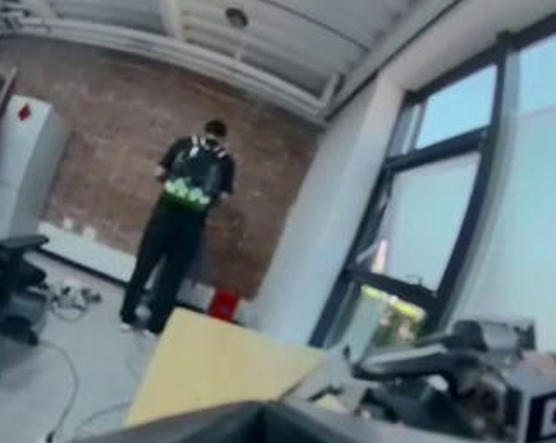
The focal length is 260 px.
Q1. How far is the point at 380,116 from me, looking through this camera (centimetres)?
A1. Approx. 198.2 centimetres

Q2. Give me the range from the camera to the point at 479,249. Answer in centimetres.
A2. Approx. 95.7 centimetres

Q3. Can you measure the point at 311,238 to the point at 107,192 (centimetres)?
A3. Approx. 225.2 centimetres

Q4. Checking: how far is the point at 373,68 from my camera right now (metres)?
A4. Approx. 2.086 metres

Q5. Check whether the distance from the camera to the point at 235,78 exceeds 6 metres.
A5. No

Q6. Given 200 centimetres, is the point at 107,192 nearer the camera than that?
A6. No

